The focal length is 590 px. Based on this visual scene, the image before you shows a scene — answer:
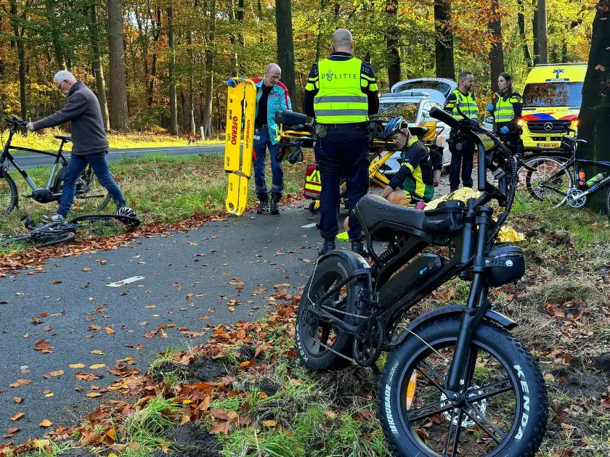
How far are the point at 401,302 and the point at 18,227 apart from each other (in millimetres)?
7830

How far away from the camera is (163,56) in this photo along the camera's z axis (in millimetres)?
37820

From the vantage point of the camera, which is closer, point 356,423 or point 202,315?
point 356,423

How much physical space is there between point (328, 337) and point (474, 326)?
1.63m

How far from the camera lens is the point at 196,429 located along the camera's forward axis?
3319mm

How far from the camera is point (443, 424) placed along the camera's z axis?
10.5 feet

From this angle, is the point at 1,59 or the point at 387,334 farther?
the point at 1,59

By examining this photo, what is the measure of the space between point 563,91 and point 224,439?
17.7 metres

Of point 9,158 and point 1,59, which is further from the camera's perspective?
point 1,59

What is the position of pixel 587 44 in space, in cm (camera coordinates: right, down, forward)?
(1857, -1211, 3845)

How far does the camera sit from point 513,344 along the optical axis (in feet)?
7.96

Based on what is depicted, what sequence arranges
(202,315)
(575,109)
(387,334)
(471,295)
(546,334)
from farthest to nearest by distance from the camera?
(575,109)
(202,315)
(546,334)
(387,334)
(471,295)

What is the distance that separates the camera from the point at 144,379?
13.0ft

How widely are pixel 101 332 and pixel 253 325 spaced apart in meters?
1.26

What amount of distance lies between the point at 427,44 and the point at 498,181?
19578mm

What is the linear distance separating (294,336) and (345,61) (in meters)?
2.93

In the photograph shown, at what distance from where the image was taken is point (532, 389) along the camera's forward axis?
7.64ft

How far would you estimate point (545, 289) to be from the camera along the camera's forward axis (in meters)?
5.17

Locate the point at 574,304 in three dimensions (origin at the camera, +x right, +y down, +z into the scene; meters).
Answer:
(2.29, 0.64, 4.96)

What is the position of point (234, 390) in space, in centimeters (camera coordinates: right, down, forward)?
(-44, 102, 369)

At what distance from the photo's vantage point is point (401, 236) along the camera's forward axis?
3229mm

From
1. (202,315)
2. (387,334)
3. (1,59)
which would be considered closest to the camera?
(387,334)

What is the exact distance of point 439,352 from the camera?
8.89ft
